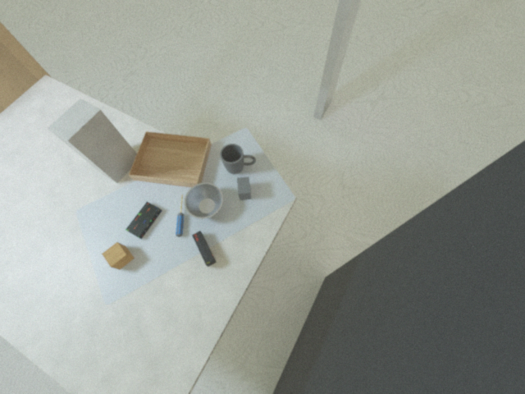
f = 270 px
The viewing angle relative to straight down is 24 deg.
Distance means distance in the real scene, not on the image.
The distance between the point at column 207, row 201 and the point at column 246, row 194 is 130 mm.
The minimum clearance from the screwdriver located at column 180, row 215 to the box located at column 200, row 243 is 33 mm.
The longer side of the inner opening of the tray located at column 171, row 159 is 216 mm.
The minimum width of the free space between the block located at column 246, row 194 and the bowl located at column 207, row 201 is 45 mm.
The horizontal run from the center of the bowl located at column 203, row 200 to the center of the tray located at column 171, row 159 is 203 mm.
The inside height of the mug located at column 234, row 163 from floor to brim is 77 mm.
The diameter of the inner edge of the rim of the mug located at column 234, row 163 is 63 mm.
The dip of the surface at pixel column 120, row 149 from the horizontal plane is 90 deg.
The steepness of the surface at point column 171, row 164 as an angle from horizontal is 0 deg.
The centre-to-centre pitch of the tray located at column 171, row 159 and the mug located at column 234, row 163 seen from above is 207 mm.
